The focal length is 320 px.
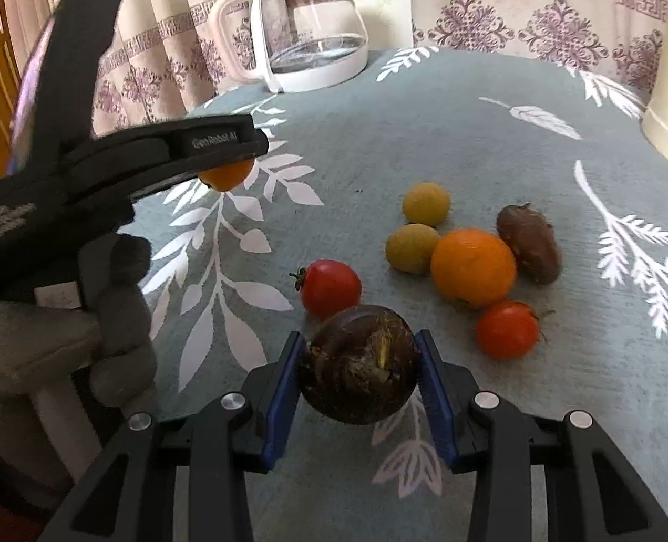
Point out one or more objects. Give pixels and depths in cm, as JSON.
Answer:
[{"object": "dark purple round fruit", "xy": [360, 373], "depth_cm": 9.4}, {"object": "red tomato", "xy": [330, 289], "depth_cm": 14.6}, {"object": "brown fruit", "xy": [528, 244], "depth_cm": 12.5}]

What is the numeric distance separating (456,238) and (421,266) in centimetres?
2.7

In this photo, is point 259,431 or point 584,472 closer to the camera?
point 584,472

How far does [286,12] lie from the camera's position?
0.301 meters

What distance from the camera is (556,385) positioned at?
10.9 cm

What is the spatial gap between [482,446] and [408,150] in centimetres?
21.7

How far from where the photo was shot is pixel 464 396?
3.06 inches

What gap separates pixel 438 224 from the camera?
0.180 metres

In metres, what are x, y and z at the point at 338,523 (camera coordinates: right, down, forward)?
(-0.001, 0.099, 0.098)

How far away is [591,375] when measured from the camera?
0.345 ft

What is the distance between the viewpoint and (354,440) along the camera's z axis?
0.393ft

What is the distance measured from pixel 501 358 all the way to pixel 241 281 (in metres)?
0.146

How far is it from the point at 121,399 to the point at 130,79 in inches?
41.13

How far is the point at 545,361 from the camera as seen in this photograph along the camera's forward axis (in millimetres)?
117

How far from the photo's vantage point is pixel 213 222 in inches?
9.05

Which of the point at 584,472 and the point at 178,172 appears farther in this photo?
the point at 178,172

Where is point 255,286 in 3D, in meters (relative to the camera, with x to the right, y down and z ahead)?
(-0.045, 0.009, 0.183)

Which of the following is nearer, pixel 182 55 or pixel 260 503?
pixel 260 503
